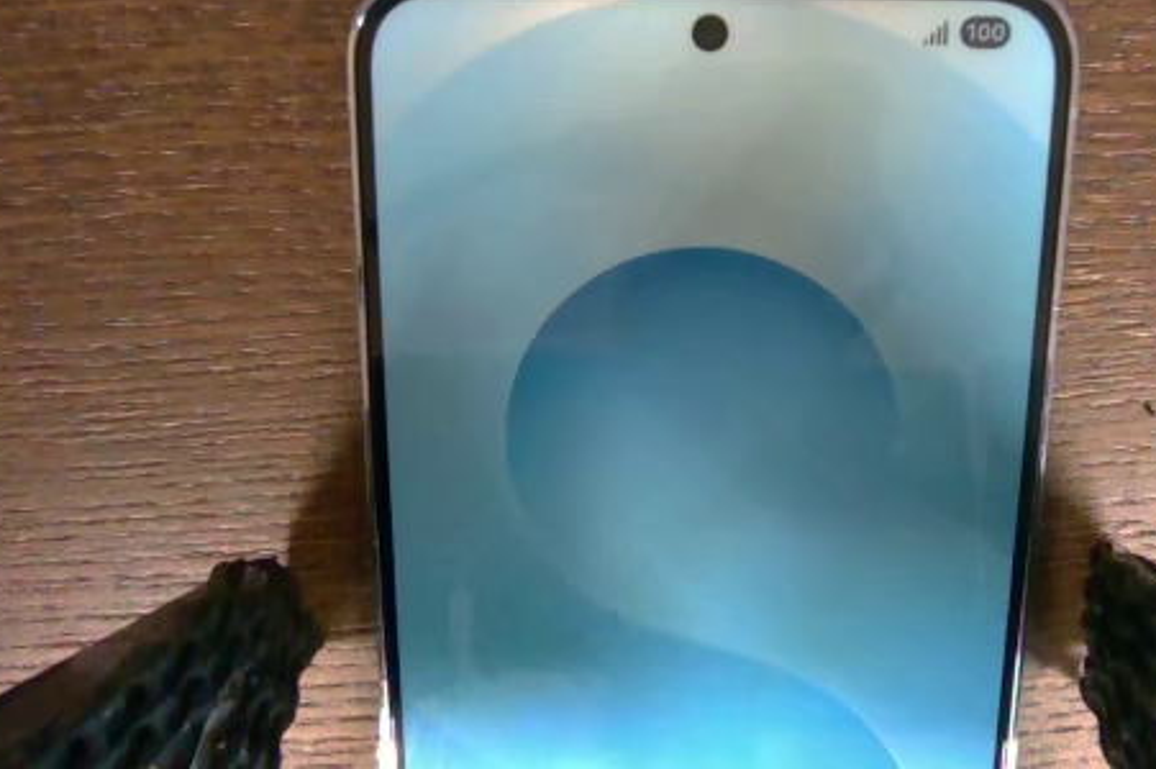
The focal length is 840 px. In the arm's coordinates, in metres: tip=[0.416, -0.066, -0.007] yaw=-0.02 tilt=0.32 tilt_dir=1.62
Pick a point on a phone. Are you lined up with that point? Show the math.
Phone: at (708, 167)
Going straight down, the gripper lands at: (693, 603)
Error right in the picture ≈ 0.001 m
Error up in the picture ≈ 0.049 m
Picture right, in the arm's axes = (cos(yaw), sin(yaw)) = (cos(-0.02), sin(-0.02)) = (1.000, -0.020)
Picture up, in the arm's axes = (-sin(yaw), cos(yaw)) = (0.020, 1.000)
Move = error right × picture right + error up × picture up = 0.001 × (1.000, -0.020) + 0.049 × (0.020, 1.000) = (0.002, 0.049) m
Goal = tip + move = (0.416, -0.066) + (0.002, 0.049) = (0.418, -0.017) m
Distance to move = √(0.002² + 0.049²) = 0.049 m
Lined up (within 0.02 m)? 0.049 ≥ 0.02, so no
